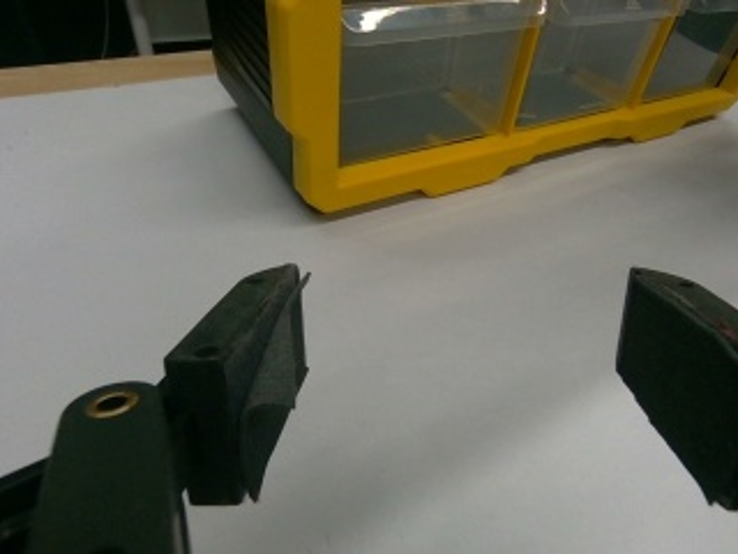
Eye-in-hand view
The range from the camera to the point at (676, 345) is 3.0 inches.
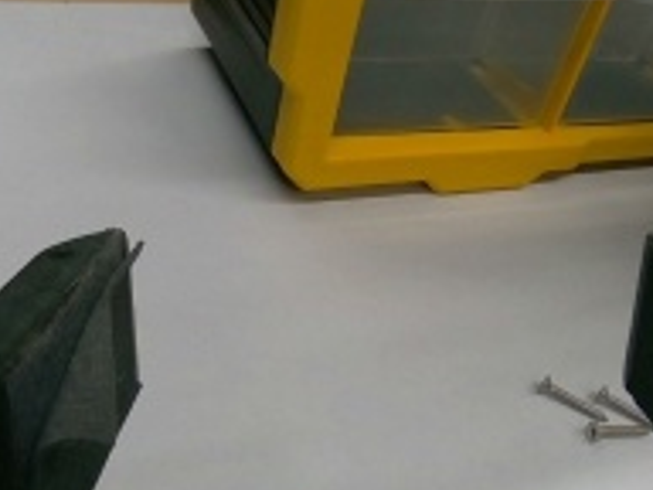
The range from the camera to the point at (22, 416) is 2.6 inches.
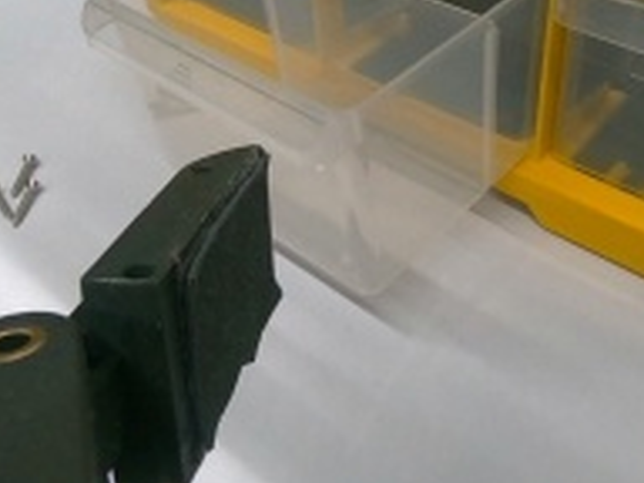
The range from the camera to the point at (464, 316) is 10.4 inches.
